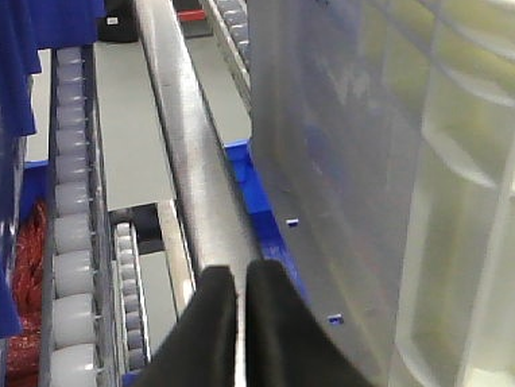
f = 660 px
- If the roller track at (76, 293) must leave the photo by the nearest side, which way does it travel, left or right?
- left
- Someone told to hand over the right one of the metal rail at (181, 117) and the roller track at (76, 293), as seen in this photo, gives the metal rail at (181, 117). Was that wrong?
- no
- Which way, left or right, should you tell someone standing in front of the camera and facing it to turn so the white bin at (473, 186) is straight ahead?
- left
